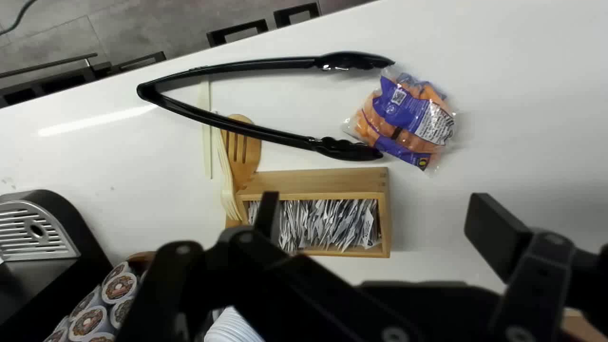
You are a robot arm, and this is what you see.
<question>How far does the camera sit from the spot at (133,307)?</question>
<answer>8.5 cm</answer>
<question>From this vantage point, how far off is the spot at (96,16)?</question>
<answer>136.5 cm</answer>
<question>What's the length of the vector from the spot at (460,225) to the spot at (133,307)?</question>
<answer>41.2 cm</answer>
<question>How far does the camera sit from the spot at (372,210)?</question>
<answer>38.1 cm</answer>
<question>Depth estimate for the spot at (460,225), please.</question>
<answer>42.5 cm</answer>
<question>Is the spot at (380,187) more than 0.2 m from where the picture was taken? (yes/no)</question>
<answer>yes</answer>
